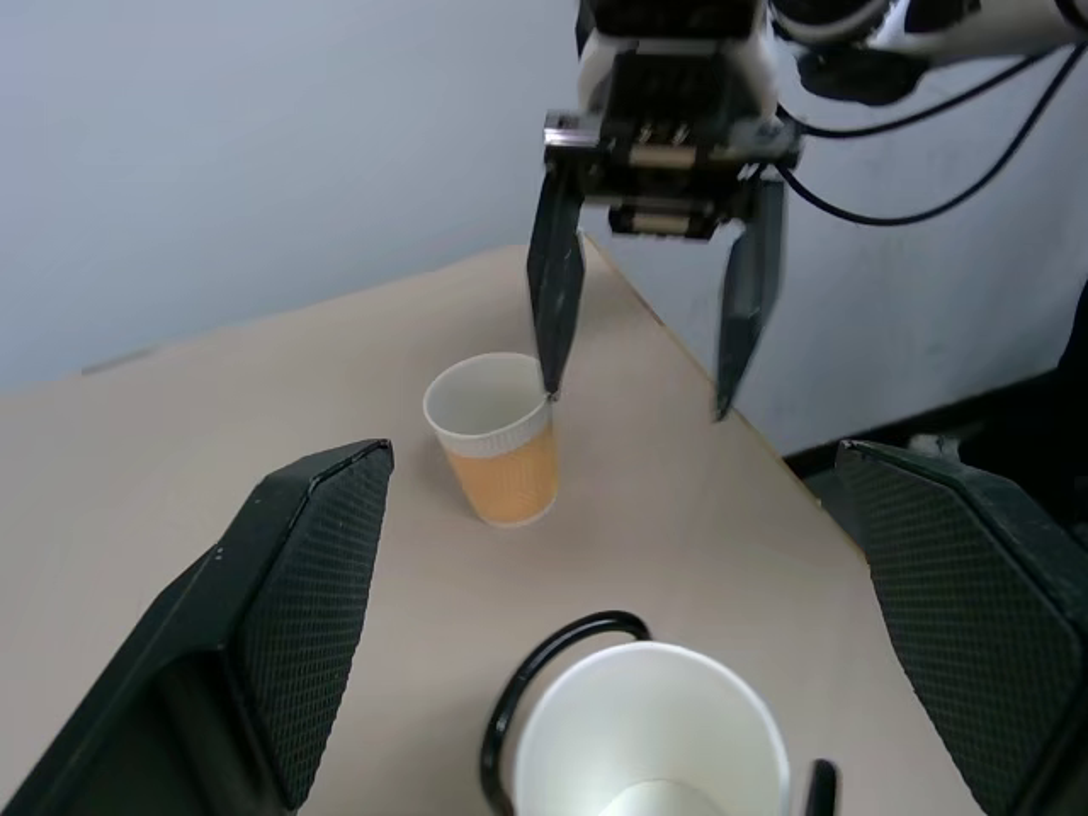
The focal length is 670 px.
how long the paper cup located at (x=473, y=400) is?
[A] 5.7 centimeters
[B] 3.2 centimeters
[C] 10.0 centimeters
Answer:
C
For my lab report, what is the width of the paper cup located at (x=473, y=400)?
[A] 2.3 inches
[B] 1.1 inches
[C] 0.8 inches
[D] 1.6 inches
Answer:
A
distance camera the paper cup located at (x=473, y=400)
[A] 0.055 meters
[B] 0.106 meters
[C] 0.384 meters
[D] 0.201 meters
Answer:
C
